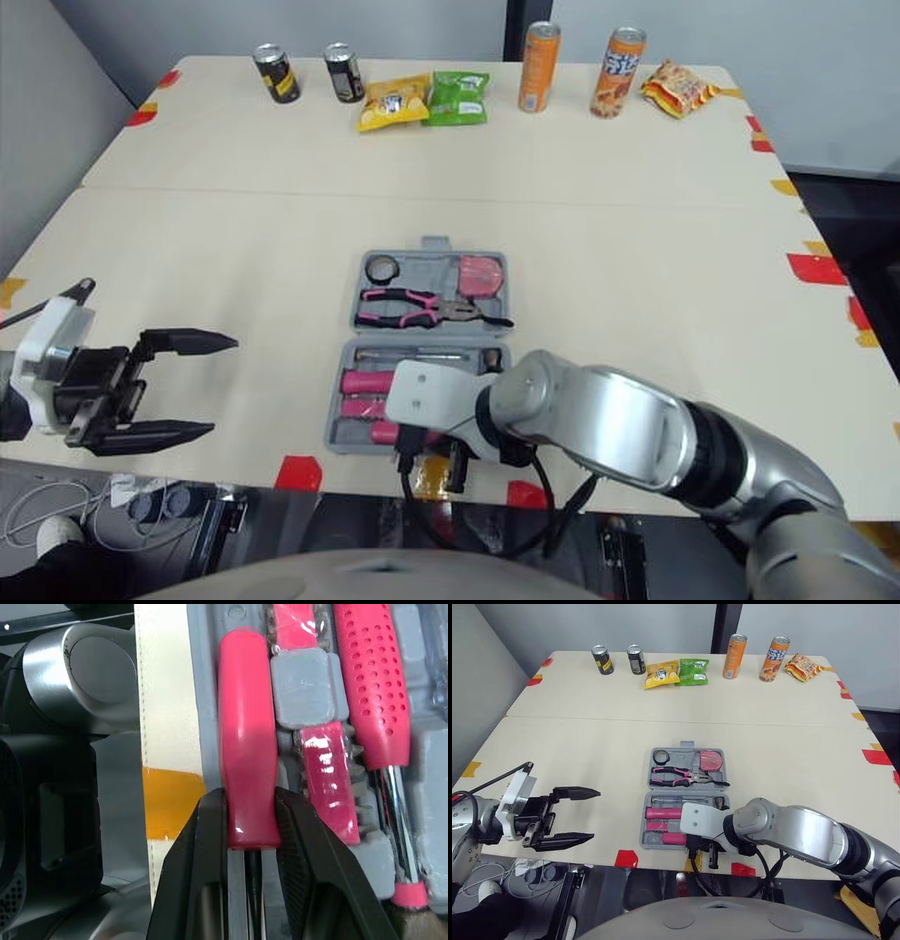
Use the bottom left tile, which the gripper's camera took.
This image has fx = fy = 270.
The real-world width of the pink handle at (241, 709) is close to 2 centimetres.
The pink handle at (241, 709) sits 10 centimetres from the camera.
